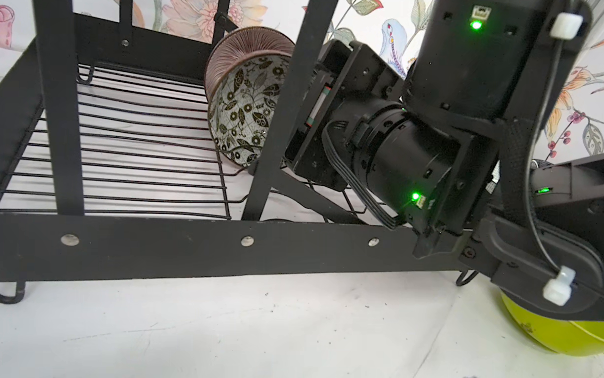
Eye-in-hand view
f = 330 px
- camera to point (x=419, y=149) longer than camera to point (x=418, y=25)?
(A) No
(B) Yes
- A
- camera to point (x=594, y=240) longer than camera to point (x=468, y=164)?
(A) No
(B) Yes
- A
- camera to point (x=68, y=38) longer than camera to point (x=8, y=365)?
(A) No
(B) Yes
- A
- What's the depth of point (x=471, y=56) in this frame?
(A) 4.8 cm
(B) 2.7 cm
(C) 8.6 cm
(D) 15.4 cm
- D
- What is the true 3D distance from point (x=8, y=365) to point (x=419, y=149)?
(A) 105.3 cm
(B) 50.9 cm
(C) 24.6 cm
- C
